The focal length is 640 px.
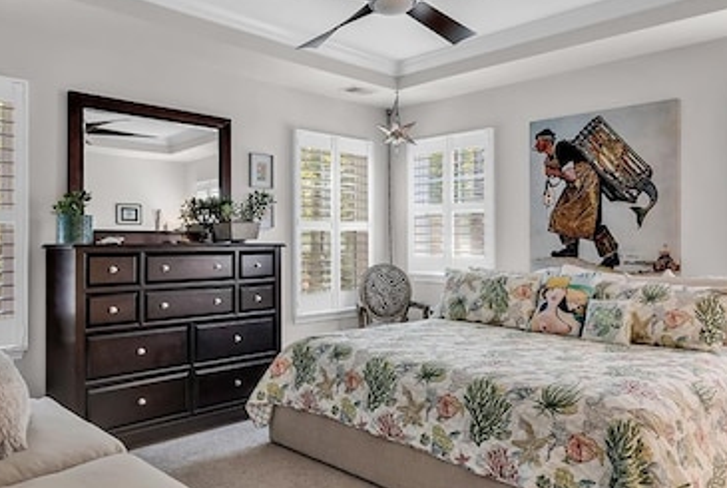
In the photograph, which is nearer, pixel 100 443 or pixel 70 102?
pixel 100 443

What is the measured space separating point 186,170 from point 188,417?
1.71 metres

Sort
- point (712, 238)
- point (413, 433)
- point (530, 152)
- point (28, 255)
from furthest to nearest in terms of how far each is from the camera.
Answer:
point (530, 152) → point (712, 238) → point (28, 255) → point (413, 433)

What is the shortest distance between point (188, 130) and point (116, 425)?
2.06m

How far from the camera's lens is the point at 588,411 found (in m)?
2.57

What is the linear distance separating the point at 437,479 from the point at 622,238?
249 centimetres

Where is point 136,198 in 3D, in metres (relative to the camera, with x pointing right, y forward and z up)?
(-1.54, 4.21, 0.31)

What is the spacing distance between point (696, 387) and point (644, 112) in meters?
2.29

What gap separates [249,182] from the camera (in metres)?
4.93

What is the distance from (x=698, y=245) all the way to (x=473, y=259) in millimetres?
1700

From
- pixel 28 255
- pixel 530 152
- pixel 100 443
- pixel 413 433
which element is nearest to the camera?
pixel 100 443

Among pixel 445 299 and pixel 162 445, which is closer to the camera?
pixel 162 445

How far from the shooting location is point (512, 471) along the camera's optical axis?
270cm

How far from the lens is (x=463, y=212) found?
5.61 m

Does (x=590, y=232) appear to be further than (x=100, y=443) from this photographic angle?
Yes

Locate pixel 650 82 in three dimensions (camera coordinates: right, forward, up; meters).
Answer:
(1.96, 4.56, 1.12)

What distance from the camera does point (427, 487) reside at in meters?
3.06

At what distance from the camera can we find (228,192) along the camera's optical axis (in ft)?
15.5

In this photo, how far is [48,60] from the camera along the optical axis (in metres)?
3.75

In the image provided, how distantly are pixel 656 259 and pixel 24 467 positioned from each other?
4.02m

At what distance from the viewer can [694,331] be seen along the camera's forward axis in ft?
11.9

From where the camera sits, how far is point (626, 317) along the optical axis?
150 inches

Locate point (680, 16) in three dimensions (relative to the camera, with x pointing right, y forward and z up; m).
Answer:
(1.84, 3.88, 1.33)
